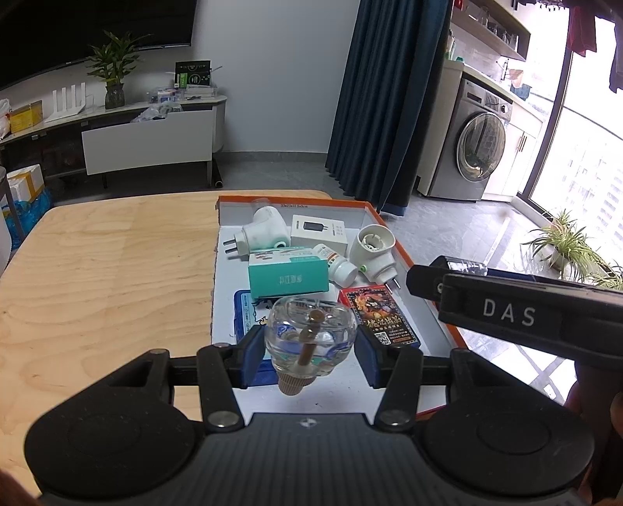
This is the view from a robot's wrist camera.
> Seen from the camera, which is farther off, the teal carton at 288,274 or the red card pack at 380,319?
The red card pack is deeper.
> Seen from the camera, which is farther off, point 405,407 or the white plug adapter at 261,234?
The white plug adapter at 261,234 is deeper.
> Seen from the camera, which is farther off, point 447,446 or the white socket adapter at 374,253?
The white socket adapter at 374,253 is deeper.
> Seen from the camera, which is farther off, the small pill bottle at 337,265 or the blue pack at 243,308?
The small pill bottle is deeper.
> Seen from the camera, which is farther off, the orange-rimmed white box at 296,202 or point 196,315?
The orange-rimmed white box at 296,202 is deeper.
